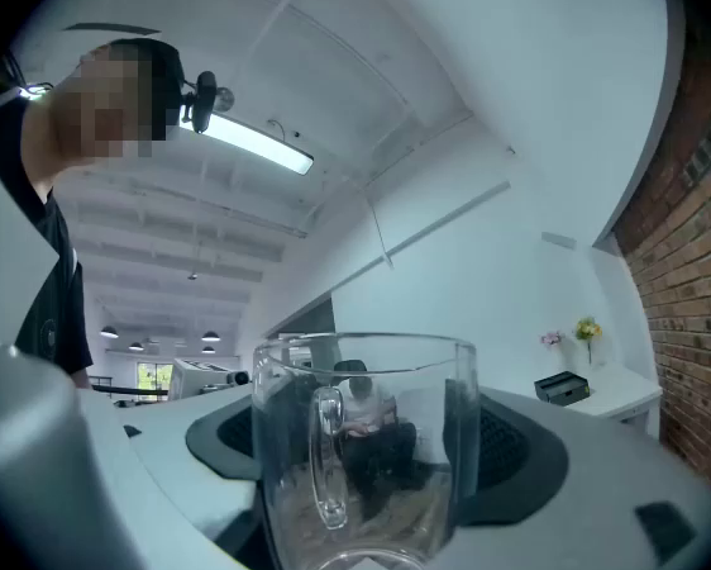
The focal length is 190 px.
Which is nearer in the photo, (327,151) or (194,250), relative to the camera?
(327,151)

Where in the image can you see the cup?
[382,490]

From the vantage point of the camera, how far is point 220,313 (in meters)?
5.115

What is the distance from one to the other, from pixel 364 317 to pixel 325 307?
3.643 ft

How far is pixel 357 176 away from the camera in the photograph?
221.6cm

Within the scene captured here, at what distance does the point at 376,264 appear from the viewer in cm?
197.7

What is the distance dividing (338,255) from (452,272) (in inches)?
57.23

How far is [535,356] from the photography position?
2.783ft

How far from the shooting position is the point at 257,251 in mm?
3601

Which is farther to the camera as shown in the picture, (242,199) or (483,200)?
(242,199)

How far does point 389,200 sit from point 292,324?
116.46 inches

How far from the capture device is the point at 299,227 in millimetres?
2958

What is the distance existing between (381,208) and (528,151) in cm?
143.2

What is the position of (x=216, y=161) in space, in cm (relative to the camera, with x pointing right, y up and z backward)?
(-168.2, 146.2, -179.8)

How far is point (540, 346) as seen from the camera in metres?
0.837

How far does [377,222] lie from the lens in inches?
77.92

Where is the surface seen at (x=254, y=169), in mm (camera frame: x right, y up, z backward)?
(-1250, 1409, -2009)

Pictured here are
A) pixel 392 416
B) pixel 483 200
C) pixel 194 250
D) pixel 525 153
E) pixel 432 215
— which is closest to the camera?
pixel 392 416
